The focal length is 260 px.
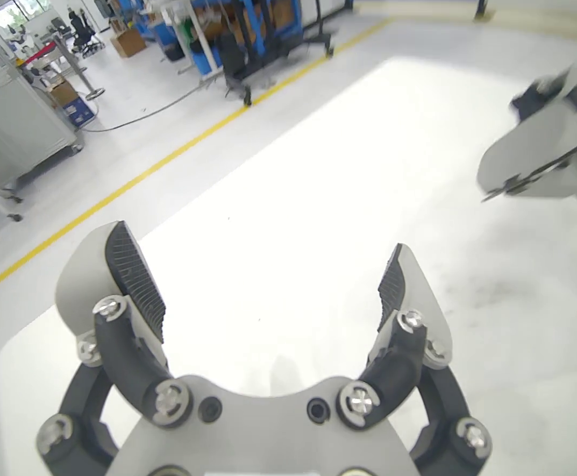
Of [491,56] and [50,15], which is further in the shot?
[50,15]

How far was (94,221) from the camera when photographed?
5.547 feet

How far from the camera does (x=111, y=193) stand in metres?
1.86

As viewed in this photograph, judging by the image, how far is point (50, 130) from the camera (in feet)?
7.39

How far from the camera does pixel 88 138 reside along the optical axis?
259.7cm

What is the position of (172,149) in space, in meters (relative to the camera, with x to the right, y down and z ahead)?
(-0.967, -0.737, 2.046)

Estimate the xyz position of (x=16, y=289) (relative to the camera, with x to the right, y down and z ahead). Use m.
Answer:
(-1.783, 0.343, 1.464)

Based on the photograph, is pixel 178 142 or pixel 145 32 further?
pixel 145 32

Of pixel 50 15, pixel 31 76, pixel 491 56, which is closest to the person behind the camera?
pixel 491 56

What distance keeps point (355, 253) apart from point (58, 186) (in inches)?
112.00

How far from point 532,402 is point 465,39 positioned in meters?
2.93

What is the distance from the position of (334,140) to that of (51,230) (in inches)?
89.52

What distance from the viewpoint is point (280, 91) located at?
7.150ft

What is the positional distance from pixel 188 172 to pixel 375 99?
1563 mm

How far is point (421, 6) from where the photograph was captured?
258.7 cm

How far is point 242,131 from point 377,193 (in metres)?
1.80

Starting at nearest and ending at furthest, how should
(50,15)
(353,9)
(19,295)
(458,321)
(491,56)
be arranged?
(458,321)
(19,295)
(491,56)
(353,9)
(50,15)

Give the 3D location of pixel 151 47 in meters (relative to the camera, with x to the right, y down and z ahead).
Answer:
(-2.568, -3.603, 4.433)

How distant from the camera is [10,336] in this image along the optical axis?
1.26m

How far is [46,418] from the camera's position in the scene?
0.896ft

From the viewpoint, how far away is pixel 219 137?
1.97 metres

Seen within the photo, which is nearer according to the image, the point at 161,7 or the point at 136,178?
the point at 136,178

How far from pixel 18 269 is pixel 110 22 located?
6.93 meters
